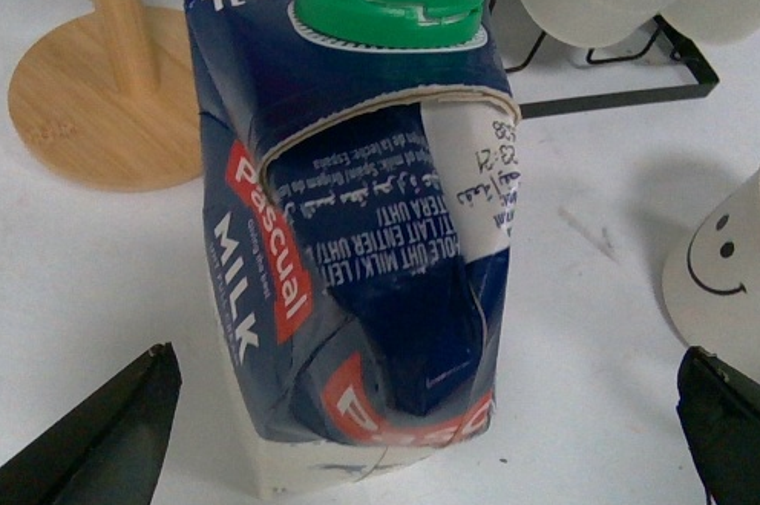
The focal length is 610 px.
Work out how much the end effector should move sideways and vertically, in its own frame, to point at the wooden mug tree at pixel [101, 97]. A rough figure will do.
The alignment correction needed for the wooden mug tree at pixel [101, 97] in the gripper's own frame is 14 cm to the left and 3 cm down.
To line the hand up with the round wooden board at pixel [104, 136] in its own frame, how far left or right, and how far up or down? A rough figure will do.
The sideways and vertical offset from the gripper's axis to the round wooden board at pixel [104, 136] is 13 cm to the left and 4 cm down.
